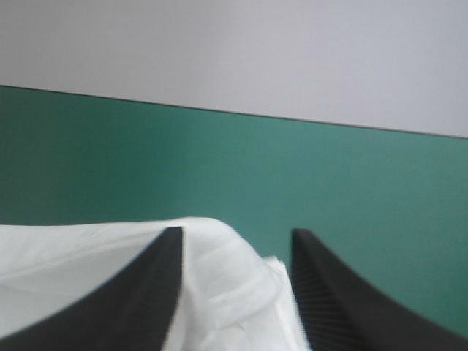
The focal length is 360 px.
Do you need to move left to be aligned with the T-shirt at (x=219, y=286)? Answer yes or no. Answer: yes
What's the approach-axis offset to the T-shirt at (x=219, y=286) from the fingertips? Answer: 15.2 cm
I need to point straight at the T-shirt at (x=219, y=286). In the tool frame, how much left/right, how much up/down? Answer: left: 1.4 cm, then down: 14.2 cm
